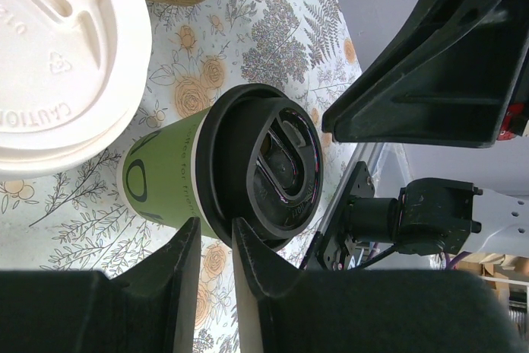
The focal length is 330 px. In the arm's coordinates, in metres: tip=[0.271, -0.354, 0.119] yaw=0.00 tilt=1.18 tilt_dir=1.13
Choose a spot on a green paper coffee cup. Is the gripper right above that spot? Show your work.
Green paper coffee cup: at (159, 174)
Spot straight below the gripper: (215, 219)
Offset right in the image ≈ -0.003 m
Offset up in the image ≈ 0.024 m
Image right, in the arm's axes = (cos(yaw), sin(yaw)) = (cos(0.00), sin(0.00)) = (1.000, 0.000)
Image up, in the arm's axes = (-sin(yaw), cos(yaw)) = (0.000, 1.000)
Move = offset right × image right + offset up × image up = -0.003 × (1.000, 0.000) + 0.024 × (0.000, 1.000) = (-0.003, 0.024) m
New position = tip + move = (0.271, -0.354) + (-0.003, 0.024) = (0.268, -0.330) m
Distance to move = √((-0.003)² + 0.024²) = 0.024 m
Lined up (within 0.02 m)? 0.024 ≥ 0.02, so no
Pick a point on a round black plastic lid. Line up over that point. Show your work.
Round black plastic lid: at (269, 172)
Spot straight below the gripper: (215, 219)
Offset right in the image ≈ 0.026 m
Offset up in the image ≈ 0.023 m
Image right, in the arm's axes = (cos(yaw), sin(yaw)) = (cos(0.00), sin(0.00)) = (1.000, 0.000)
Image up, in the arm's axes = (-sin(yaw), cos(yaw)) = (0.000, 1.000)
Move = offset right × image right + offset up × image up = 0.026 × (1.000, 0.000) + 0.023 × (0.000, 1.000) = (0.026, 0.023) m
New position = tip + move = (0.271, -0.354) + (0.026, 0.023) = (0.297, -0.331) m
Distance to move = √(0.026² + 0.023²) = 0.035 m
Lined up already (within 0.02 m)? 0.035 ≥ 0.02, so no
